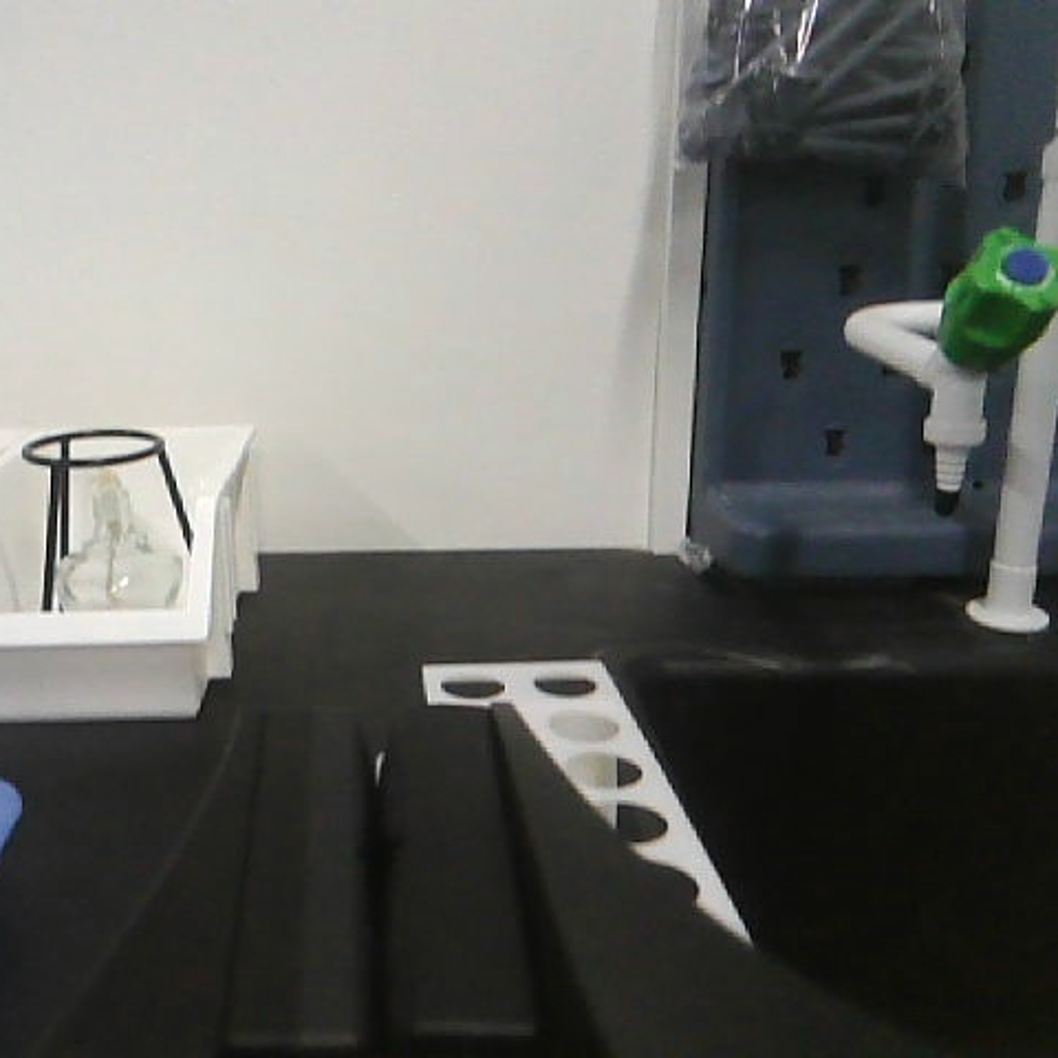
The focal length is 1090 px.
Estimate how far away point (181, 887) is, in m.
0.085
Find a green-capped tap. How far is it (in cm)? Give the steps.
Location: (1003, 289)
Opposite edges: (961, 272), (1043, 331)
Size in the image = √((1043 − 961)² + (331 − 272)²) = 101 px
Actual size ≈ 3.9 cm
Depth = focal length × actual size ÷ size in the image = 1090 × 3.9 ÷ 101 = 42.1 cm
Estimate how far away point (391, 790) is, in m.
0.099
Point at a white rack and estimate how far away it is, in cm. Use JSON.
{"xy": [598, 741], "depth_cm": 37.4}
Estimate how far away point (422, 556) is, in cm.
82.3
